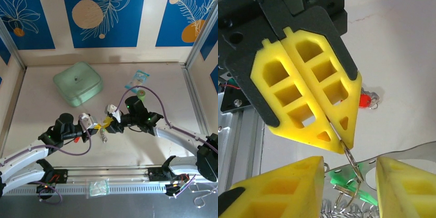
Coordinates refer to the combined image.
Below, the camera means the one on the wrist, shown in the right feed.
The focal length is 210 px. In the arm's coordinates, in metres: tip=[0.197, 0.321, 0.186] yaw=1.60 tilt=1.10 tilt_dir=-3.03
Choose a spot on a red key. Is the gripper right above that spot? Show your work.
Red key: pixel (364, 101)
Spot straight below the gripper: (374, 209)
Error right in the picture: about -0.005 m
Error up in the picture: about 0.144 m
Picture right, in the arm's axes = (cos(yaw), sin(yaw)) = (cos(1.60), sin(1.60)) = (-0.029, 1.000)
Picture up, in the arm's axes = (-sin(yaw), cos(yaw)) = (-1.000, -0.029)
Move = error right * picture right + error up * picture up = -0.005 * (-0.029, 1.000) + 0.144 * (-1.000, -0.029) = (-0.144, -0.009) m
Goal = tip + move = (0.197, 0.321) + (-0.144, -0.009) = (0.053, 0.312) m
Distance to move = sqrt((-0.144)^2 + (-0.009)^2) = 0.144 m
Lined up (within 0.02 m)? 0.144 >= 0.02, so no
